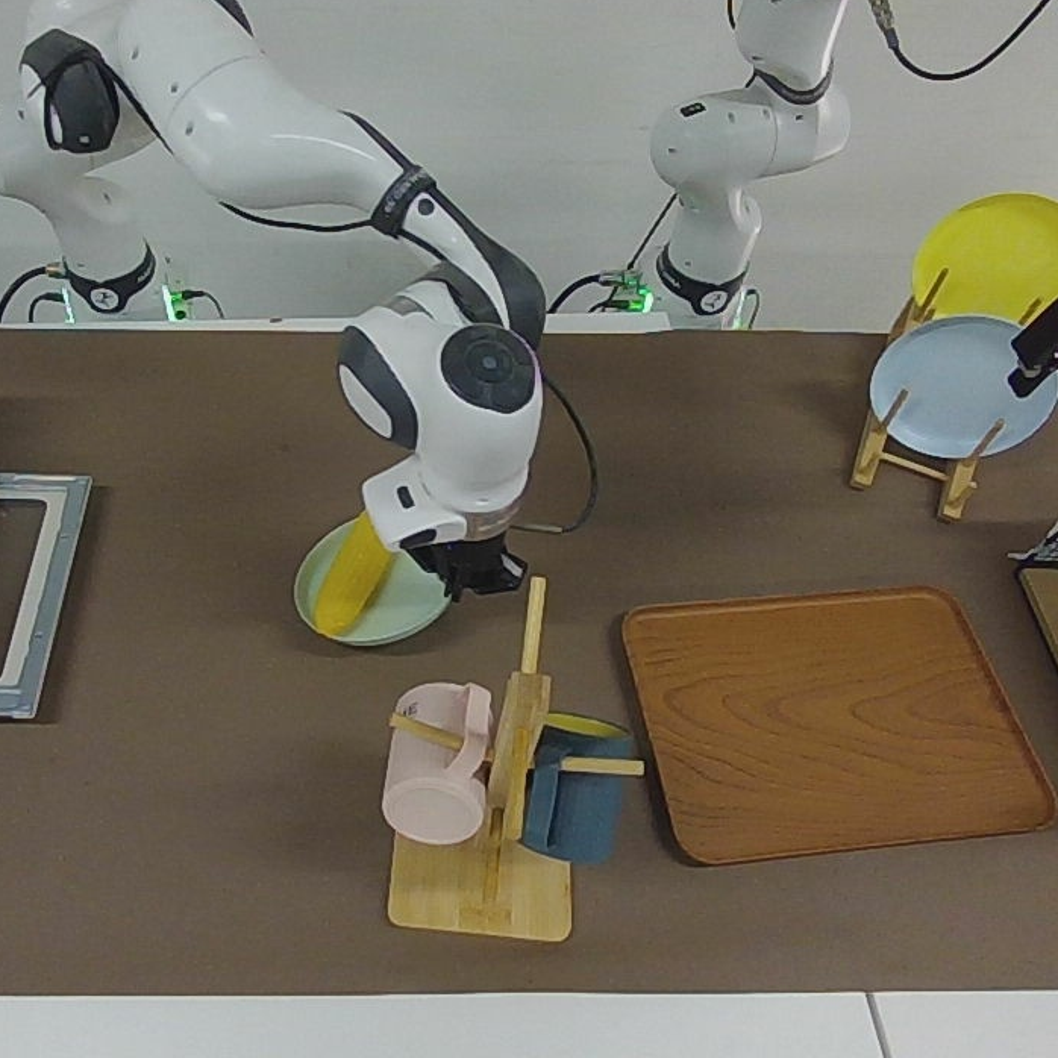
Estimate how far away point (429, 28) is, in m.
1.54
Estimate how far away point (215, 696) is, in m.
0.94
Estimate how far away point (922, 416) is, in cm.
110.0
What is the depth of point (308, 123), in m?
0.74
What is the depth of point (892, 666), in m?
0.96
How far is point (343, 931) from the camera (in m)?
0.81
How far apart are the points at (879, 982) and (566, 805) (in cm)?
36.1
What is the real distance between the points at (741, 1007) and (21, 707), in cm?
69.7
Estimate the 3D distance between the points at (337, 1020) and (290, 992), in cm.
4.5
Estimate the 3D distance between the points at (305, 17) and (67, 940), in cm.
137.8
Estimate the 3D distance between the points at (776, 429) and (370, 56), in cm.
94.3
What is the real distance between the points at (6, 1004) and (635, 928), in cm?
53.6
